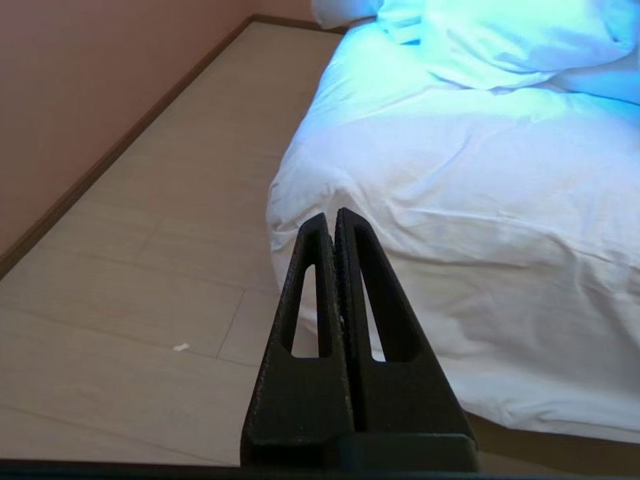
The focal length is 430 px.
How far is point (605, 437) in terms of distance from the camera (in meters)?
0.53

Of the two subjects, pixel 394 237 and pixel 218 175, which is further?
pixel 218 175

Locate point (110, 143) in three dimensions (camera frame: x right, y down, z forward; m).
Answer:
(-0.650, -0.300, 1.307)

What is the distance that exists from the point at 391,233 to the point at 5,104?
909mm

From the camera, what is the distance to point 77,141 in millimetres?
1149

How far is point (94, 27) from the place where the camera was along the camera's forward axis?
1.14m

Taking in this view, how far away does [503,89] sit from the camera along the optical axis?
23.93 inches

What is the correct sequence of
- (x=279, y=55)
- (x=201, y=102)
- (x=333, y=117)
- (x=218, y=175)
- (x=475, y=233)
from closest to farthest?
1. (x=475, y=233)
2. (x=333, y=117)
3. (x=218, y=175)
4. (x=201, y=102)
5. (x=279, y=55)

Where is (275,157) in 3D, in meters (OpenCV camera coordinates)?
(-0.151, -0.277, 1.450)

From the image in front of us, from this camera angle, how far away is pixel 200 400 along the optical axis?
813 millimetres

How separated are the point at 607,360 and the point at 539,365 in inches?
2.67

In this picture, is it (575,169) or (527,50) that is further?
(527,50)

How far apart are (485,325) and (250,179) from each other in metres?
0.97

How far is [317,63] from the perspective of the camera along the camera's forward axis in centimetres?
205.2

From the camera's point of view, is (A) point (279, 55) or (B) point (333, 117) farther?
(A) point (279, 55)

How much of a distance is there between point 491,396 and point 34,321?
2.935 feet

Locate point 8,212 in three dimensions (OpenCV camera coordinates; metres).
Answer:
(-0.720, -0.064, 0.955)

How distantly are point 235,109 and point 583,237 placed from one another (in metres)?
1.45

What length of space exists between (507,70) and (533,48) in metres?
0.04

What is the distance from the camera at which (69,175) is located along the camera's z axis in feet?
3.75

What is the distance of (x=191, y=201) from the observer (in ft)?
4.05

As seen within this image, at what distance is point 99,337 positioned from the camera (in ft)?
2.90

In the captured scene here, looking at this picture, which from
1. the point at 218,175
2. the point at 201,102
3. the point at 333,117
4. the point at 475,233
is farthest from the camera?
the point at 201,102
